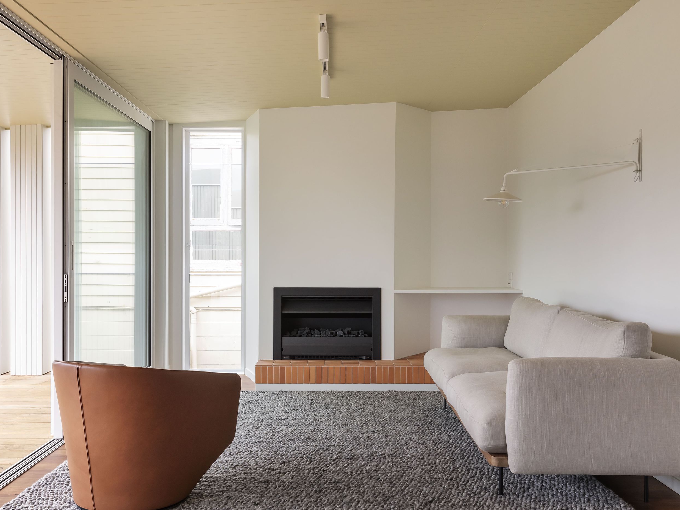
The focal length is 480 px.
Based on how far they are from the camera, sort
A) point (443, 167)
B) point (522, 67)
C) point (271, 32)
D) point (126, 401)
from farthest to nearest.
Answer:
point (443, 167), point (522, 67), point (271, 32), point (126, 401)

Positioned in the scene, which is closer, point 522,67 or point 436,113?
point 522,67

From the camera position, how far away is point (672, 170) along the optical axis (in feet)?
8.02

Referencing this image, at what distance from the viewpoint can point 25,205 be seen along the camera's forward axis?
507cm

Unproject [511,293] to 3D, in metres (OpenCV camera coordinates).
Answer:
(1.56, 0.35, 4.43)

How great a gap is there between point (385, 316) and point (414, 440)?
1.58 meters

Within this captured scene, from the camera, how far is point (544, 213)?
3925mm

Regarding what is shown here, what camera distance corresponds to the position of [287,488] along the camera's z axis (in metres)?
2.37

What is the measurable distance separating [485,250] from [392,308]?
1120mm

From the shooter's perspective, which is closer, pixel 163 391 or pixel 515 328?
pixel 163 391

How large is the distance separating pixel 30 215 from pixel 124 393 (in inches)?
159

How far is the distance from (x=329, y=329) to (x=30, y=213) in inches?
135

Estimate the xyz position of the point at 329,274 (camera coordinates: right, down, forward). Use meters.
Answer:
(-0.10, 0.18, 4.53)

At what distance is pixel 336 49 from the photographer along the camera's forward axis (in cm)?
323

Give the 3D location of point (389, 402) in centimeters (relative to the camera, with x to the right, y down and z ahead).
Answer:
(39, 117, 383)

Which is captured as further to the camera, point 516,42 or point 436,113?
point 436,113

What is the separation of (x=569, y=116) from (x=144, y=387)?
10.8 ft

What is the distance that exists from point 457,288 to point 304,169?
6.01 ft

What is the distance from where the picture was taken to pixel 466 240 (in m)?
4.75

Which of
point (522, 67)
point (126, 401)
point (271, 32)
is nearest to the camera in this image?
point (126, 401)

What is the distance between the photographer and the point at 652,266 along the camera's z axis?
2.58 metres

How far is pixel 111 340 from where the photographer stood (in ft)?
12.7

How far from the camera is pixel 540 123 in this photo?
400cm
